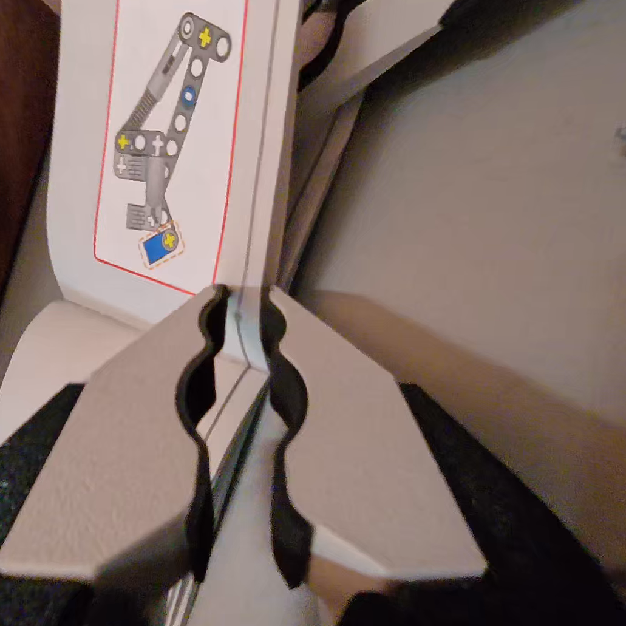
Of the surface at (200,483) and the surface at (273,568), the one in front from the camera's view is the surface at (200,483).
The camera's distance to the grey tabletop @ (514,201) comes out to 0.16 m.
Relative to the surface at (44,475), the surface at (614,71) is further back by 0.09 m.
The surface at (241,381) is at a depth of 0.16 m.
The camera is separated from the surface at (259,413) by 0.17 m.
